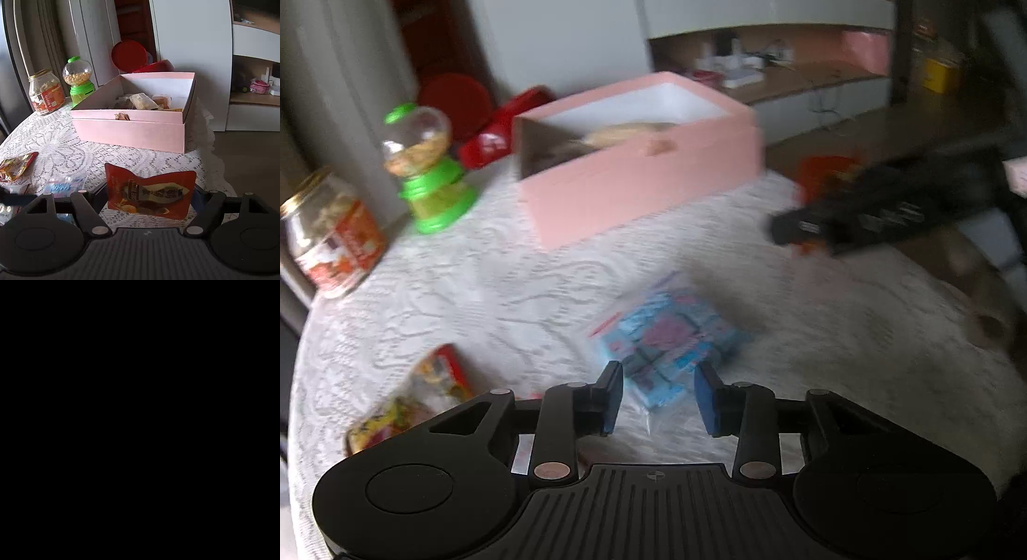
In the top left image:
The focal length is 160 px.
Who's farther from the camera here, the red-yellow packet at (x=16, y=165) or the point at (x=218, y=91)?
The point at (x=218, y=91).
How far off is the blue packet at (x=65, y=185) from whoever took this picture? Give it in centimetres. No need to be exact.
22 cm.
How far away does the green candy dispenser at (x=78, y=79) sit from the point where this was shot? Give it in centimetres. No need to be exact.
39 cm.
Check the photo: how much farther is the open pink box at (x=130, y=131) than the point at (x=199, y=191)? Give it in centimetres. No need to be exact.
14 cm.
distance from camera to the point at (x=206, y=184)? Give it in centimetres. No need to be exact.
18 cm.
